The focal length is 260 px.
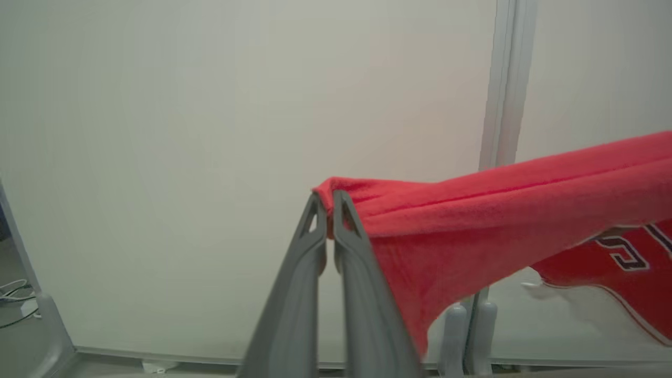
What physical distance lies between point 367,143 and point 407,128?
0.072 meters

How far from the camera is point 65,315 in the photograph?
0.646 metres

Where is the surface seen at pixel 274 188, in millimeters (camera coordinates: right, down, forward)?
(-112, 14, 486)

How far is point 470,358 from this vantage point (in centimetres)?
53.5

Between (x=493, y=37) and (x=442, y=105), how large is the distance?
0.405ft

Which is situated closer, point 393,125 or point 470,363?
point 393,125

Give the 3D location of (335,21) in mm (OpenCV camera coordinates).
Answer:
(2, -247, 392)

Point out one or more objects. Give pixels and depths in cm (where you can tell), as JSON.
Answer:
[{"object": "pale wall panel", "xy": [210, 132], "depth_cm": 46.1}, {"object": "jersey", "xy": [499, 210]}]

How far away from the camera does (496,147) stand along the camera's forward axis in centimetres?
44.0

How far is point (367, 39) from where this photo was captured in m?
0.397

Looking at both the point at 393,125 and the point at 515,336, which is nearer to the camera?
the point at 393,125

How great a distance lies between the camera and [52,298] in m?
0.623

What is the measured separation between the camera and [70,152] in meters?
0.494

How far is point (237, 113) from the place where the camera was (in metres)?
0.447

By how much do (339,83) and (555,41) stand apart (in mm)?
343

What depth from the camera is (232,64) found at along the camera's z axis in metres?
0.422

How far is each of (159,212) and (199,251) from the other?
11.4cm

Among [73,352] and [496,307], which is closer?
[496,307]
